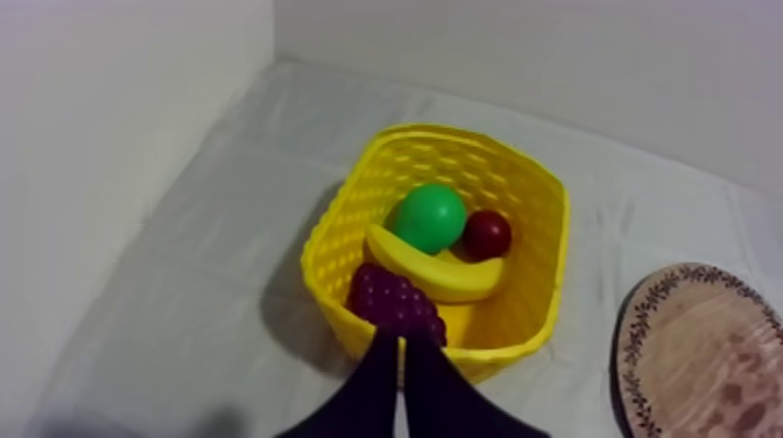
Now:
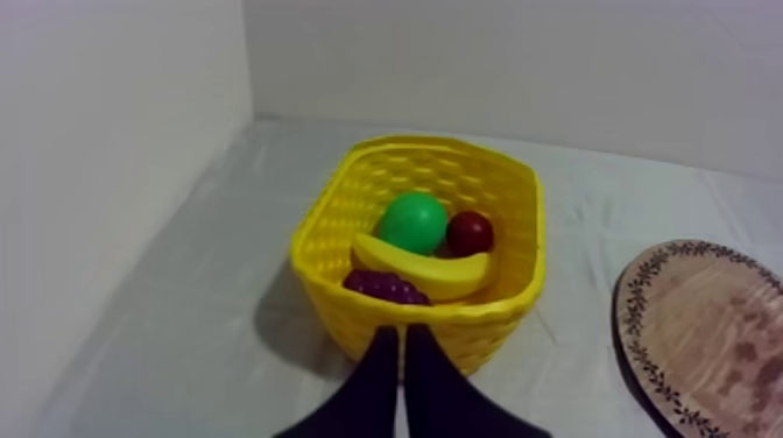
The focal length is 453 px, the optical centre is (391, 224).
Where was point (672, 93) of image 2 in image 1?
[713, 100]
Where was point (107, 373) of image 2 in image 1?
[112, 348]
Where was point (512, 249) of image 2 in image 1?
[527, 260]
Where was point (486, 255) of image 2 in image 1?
[500, 261]
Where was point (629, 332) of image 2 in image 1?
[626, 360]
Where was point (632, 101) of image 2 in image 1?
[670, 101]
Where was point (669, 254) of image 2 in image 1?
[680, 278]
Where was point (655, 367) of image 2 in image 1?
[644, 400]
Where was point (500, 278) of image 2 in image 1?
[511, 287]
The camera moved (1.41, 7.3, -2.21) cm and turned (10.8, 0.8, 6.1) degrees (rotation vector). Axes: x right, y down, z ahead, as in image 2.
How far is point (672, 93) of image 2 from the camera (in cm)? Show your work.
Same point in image 1: (713, 100)
Lens distortion: too large to triangulate
Estimated depth ≈ 58.0 cm
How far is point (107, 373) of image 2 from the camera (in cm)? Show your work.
Same point in image 1: (112, 348)
Lens distortion: too large to triangulate
Estimated depth ≈ 35.9 cm
